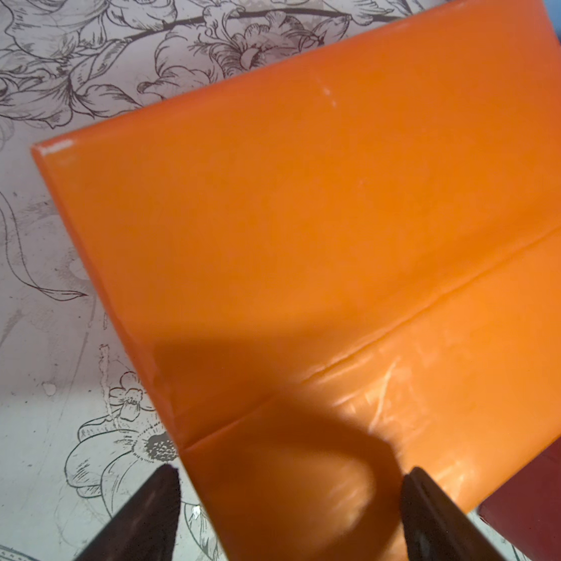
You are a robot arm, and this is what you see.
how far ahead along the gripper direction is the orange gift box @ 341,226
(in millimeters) 32
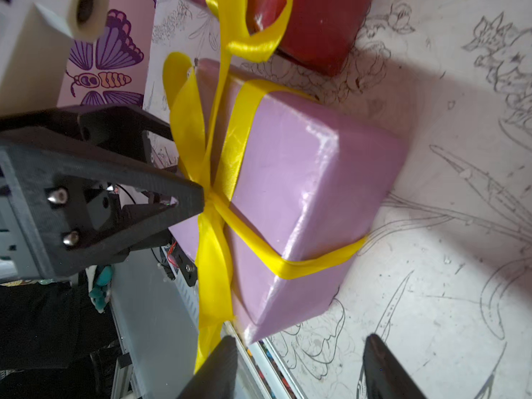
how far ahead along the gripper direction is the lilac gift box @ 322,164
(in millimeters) 39
